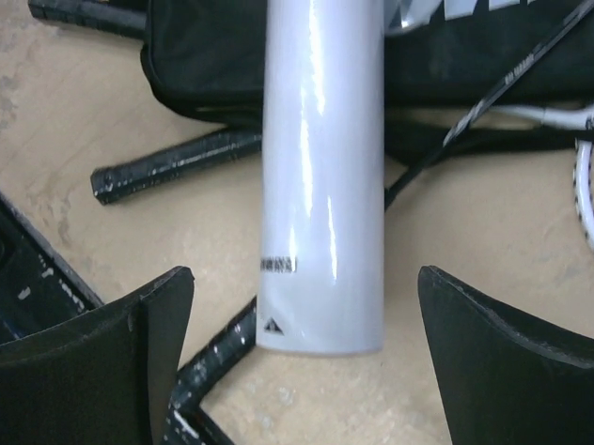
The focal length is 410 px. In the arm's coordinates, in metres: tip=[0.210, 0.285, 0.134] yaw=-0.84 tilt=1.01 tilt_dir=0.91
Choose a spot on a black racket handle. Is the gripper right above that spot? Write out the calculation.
Black racket handle: at (227, 145)
Spot straight below the gripper: (324, 272)
Error right in the picture ≈ -0.083 m
Error up in the picture ≈ 0.085 m
Picture right, in the arm's axes = (cos(yaw), sin(yaw)) = (cos(-0.84), sin(-0.84)) = (0.667, -0.745)
Picture up, in the arm's axes = (-sin(yaw), cos(yaw)) = (0.745, 0.667)
Move = error right * picture right + error up * picture up = -0.083 * (0.667, -0.745) + 0.085 * (0.745, 0.667) = (0.008, 0.119) m
New position = tip + move = (0.210, 0.285) + (0.008, 0.119) = (0.218, 0.404) m
Distance to move = sqrt(0.008^2 + 0.119^2) = 0.119 m
Lined up (within 0.02 m)? 0.119 >= 0.02, so no
